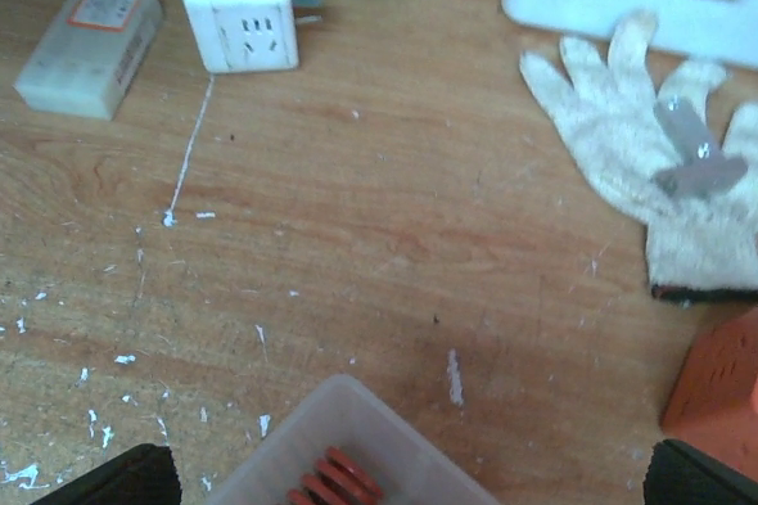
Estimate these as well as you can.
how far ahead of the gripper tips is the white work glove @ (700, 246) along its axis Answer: 19.2 centimeters.
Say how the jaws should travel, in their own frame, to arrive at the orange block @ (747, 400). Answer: Right: 12.6 centimeters / down: 4.7 centimeters / forward: 8.0 centimeters.
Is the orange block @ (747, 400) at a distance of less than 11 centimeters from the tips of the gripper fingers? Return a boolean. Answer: False
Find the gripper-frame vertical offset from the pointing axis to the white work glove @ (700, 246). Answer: Down: 2.8 centimeters.
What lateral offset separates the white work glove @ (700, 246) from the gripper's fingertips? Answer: Right: 16.0 centimeters.
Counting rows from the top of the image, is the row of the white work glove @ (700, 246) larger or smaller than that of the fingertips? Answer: Smaller.
